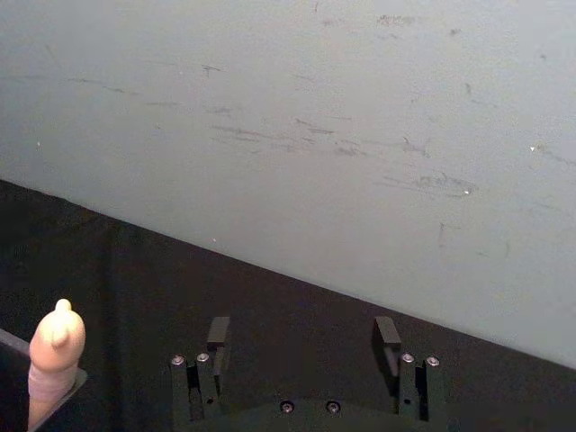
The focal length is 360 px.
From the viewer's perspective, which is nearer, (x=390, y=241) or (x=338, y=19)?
(x=338, y=19)

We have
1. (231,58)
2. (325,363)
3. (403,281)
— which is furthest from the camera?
(403,281)

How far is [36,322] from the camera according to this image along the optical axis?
331 mm

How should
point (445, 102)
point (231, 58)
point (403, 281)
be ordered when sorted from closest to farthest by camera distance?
point (445, 102) < point (231, 58) < point (403, 281)

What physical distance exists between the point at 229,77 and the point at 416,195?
0.737ft

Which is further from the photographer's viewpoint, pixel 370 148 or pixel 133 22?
pixel 133 22

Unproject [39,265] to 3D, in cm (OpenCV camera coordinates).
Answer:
(-27.2, 5.5, 38.7)

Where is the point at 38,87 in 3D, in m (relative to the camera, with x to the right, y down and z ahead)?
(-0.323, -0.168, 0.458)

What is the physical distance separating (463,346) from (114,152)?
470 mm

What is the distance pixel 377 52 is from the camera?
310 millimetres

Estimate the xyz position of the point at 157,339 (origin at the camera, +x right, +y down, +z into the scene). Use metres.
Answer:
(-0.120, 0.116, 0.331)

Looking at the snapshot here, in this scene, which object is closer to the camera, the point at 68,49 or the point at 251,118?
the point at 251,118

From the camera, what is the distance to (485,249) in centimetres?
34.9

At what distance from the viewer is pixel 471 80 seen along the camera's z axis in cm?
29.5

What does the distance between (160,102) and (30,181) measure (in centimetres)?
28.9

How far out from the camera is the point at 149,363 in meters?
0.313

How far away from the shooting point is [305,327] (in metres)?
0.363

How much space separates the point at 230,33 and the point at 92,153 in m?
0.259

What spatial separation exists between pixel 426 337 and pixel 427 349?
0.55 inches

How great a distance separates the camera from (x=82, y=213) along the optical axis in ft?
1.595

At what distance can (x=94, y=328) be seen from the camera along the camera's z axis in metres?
0.332

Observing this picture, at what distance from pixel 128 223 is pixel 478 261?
0.429 m

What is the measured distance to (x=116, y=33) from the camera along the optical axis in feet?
1.278
